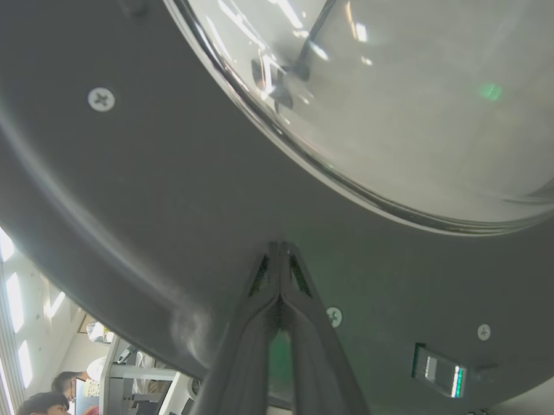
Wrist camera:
### What's the depth to the surface at 88,160?
a. 17.8 cm
b. 8.8 cm
c. 12.5 cm
b.

### What is the distance between the camera and the surface at 138,212?
a. 5.6 cm
b. 9.0 cm
b.

### From the camera's point of view, is the surface at 85,169 more than 4 cm away?
a. No
b. Yes
b.

### How far does the surface at 157,102 lie from the point of view of this shot?
a. 9.1 cm
b. 4.7 cm
c. 2.4 cm
a.

### Please estimate how far the surface at 138,212 lies from the surface at 163,175.
1.3 cm

### Q: distance between the surface at 157,102 and the surface at 85,169?
a. 7.3 cm
b. 1.8 cm
c. 4.6 cm
d. 2.9 cm
d.

### How far into the scene is the surface at 150,94, counting from the camera?
a. 19.4 cm
b. 4.3 cm
c. 9.1 cm
c.

